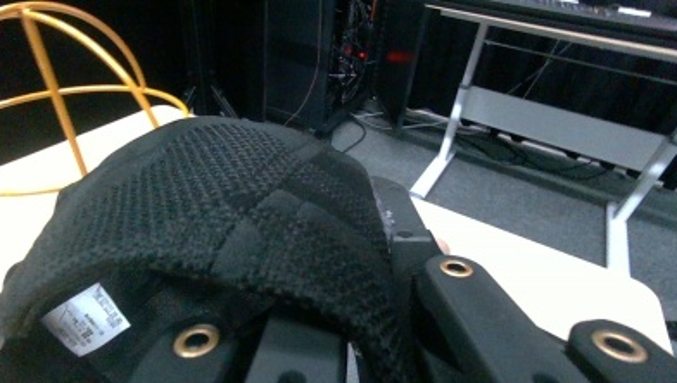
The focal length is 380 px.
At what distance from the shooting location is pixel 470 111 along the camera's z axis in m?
1.659

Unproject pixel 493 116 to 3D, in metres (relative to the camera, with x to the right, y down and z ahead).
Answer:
(0.663, -0.323, 1.631)

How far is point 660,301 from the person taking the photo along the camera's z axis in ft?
4.076

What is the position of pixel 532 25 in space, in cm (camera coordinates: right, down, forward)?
(47.5, -40.8, 92.9)

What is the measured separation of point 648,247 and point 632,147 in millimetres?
390

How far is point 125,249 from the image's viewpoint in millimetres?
62

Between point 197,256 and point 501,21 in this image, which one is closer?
point 197,256

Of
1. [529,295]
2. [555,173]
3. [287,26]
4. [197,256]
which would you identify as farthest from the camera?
[555,173]

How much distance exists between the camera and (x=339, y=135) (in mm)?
1970

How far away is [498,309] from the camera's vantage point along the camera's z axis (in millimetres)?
62

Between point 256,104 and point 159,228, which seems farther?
point 256,104

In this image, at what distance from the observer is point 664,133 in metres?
1.488

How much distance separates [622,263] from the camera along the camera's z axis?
1.359m

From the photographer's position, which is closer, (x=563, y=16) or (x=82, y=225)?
(x=82, y=225)

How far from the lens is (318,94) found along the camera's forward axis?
1.613 meters

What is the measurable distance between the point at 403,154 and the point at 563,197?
2.462 ft

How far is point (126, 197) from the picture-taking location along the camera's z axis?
0.071m

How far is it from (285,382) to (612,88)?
6.444 ft

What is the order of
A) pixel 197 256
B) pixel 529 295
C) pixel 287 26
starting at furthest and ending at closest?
1. pixel 287 26
2. pixel 529 295
3. pixel 197 256

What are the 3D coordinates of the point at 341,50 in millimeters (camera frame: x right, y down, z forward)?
(12, -710, 1895)

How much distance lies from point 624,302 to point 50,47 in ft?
4.679

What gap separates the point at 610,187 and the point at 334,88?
140.7 cm

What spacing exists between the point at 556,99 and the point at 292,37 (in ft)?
3.917
